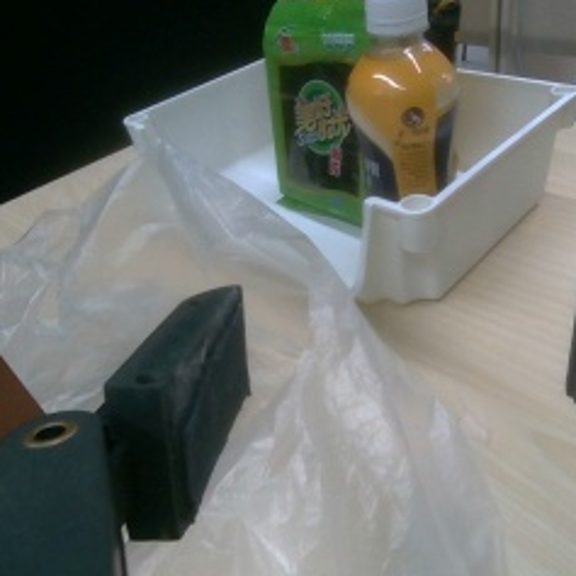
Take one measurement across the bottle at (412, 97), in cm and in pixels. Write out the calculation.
Real size ≈ 5.7 cm
Edges: (348, 97), (458, 97)
Size in pixels = 458 − 348 = 110 px
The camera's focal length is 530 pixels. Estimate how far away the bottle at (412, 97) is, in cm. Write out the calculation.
Distance from the camera = focal length × real size ÷ size in pixels = 530 × 5.7 ÷ 110 = 27.5 cm
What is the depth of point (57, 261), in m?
0.25
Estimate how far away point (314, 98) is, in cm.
37.3
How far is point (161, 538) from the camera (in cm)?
7.0
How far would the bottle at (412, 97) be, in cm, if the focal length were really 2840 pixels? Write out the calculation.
Distance from the camera = focal length × real size ÷ size in pixels = 2840 × 5.7 ÷ 110 = 147.2 cm
